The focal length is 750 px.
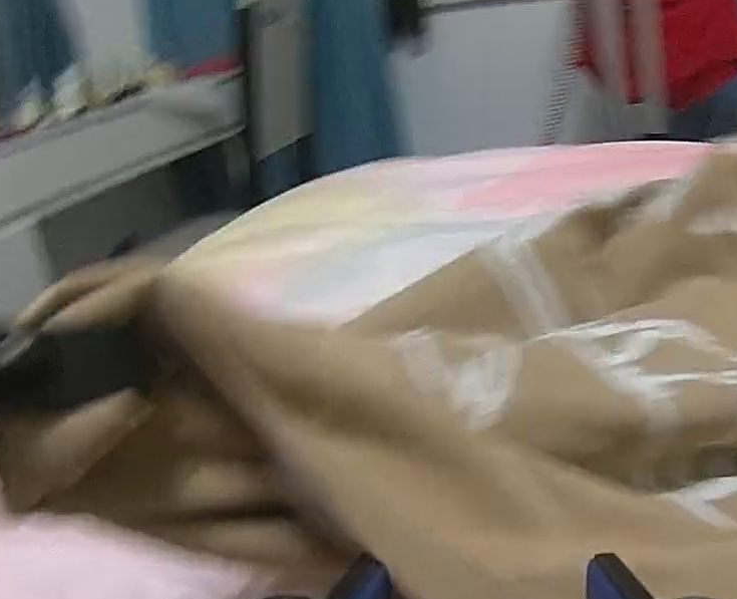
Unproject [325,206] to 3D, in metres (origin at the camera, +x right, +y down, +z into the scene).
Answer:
(-0.039, -0.082, 0.651)

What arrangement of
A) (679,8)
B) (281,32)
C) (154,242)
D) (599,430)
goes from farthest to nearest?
1. (154,242)
2. (281,32)
3. (679,8)
4. (599,430)

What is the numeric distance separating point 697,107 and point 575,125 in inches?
13.67

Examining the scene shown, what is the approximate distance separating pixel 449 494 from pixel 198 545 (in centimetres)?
6.8

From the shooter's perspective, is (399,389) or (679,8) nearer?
(399,389)

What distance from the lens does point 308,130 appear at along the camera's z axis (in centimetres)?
179.3

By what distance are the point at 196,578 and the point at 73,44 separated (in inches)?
70.92

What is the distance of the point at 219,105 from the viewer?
1.73 metres

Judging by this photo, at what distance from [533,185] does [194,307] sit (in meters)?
0.45

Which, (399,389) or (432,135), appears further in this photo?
(432,135)

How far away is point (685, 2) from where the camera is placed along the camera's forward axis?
117.3 cm

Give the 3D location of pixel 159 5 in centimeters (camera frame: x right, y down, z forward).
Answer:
(-61.8, -85.1, 198.3)

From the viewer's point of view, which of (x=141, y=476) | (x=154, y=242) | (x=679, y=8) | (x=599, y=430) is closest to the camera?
(x=141, y=476)

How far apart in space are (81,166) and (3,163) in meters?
0.19

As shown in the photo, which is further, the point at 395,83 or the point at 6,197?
the point at 395,83

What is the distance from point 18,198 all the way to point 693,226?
122.7 centimetres

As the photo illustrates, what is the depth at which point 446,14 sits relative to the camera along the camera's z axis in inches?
68.98

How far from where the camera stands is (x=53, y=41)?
1.67 m

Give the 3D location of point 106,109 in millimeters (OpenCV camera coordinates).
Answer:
(-532, -388, 1409)

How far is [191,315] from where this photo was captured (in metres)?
0.17

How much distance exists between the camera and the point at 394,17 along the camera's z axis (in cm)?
180.1

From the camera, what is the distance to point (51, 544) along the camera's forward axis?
29.4 cm

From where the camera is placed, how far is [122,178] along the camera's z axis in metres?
1.47
